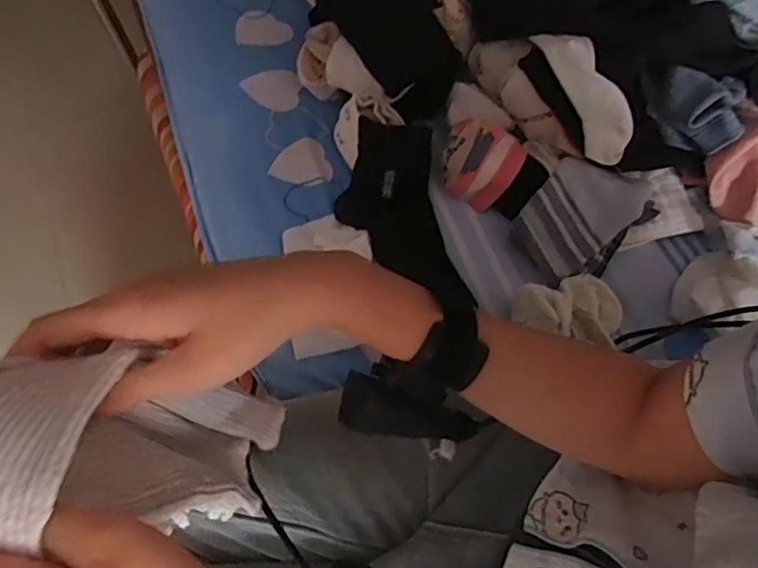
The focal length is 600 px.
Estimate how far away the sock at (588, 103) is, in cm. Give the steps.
Endpoints: (554, 35), (615, 166)
Actual size: about 13.1 cm
Size in pixels = sqrt((615 - 554)^2 + (166 - 35)^2) = 145 px
Depth = focal length * actual size / size in pixels = 600 * 13.1 / 145 = 54.2 cm
